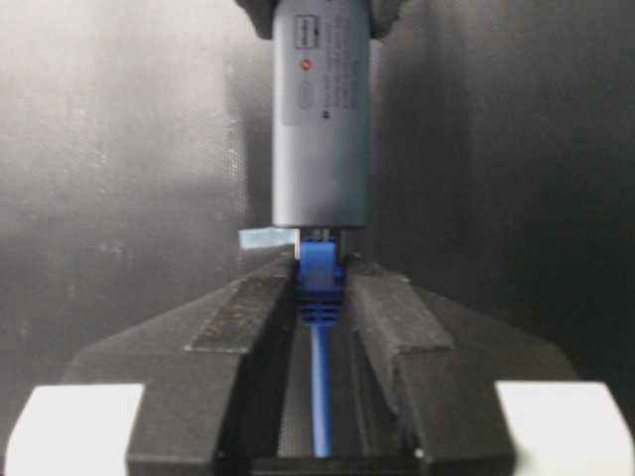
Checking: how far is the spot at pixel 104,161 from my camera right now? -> 19.0 cm.
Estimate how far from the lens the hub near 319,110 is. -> 14.9 cm.
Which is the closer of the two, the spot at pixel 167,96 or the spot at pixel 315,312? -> The spot at pixel 315,312.
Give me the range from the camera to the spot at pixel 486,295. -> 17.6 cm.
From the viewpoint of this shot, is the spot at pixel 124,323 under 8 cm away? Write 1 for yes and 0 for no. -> 0
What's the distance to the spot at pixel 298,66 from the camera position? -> 14.8 cm.
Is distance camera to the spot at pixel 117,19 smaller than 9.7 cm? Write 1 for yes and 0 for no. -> 0
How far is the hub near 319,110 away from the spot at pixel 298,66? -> 1.1 cm.
